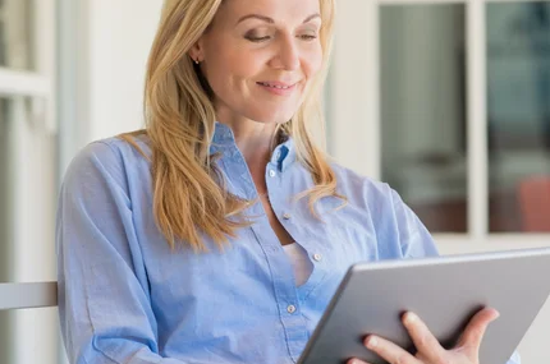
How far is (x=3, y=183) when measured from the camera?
2602 millimetres

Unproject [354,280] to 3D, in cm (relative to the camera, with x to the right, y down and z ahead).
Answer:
(8, 10, 117)

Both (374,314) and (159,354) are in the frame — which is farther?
(159,354)

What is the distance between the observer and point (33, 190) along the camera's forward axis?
270 cm

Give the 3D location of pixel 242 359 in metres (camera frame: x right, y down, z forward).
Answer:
(-0.05, 0.25, 1.58)

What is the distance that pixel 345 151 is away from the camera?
3.46 meters

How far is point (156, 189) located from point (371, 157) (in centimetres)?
191

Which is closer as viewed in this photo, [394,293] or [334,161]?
[394,293]

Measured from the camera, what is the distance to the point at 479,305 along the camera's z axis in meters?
1.37

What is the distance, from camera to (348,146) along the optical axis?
346 cm

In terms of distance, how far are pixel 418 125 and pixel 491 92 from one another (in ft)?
0.81

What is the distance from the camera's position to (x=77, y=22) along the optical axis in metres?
2.78

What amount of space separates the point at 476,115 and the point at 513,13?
0.33 meters

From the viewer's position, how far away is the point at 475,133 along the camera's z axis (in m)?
3.40

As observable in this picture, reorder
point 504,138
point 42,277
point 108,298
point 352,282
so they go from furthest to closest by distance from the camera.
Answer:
point 504,138 > point 42,277 > point 108,298 > point 352,282

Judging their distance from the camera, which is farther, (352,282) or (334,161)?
(334,161)

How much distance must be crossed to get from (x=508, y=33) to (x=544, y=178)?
1.51 feet

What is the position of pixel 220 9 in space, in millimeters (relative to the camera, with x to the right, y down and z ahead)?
(-85, -270, 1728)

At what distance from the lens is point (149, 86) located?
175cm

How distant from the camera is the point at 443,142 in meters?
3.43

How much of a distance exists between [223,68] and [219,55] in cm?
2

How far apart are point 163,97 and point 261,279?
0.34 m

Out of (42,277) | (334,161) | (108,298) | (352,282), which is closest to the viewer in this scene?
(352,282)
